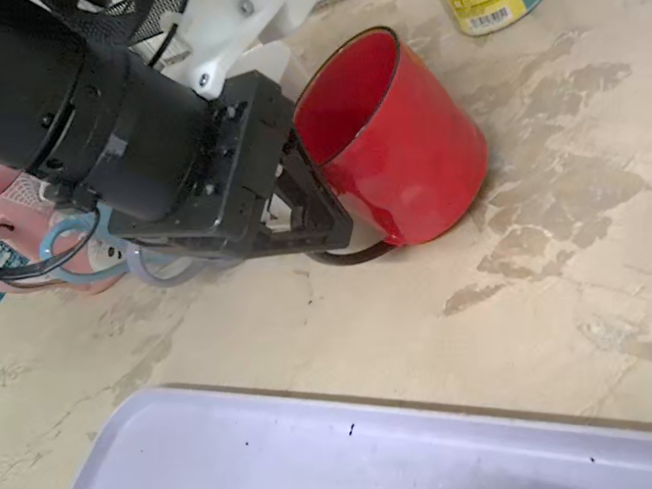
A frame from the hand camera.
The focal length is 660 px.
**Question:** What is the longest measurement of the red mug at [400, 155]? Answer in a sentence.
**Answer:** In the real world, the longest dimension of the red mug at [400, 155] is about 115 millimeters.

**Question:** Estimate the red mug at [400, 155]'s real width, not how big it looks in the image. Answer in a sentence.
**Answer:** Side to side, the width of the red mug at [400, 155] is about 78 millimeters.

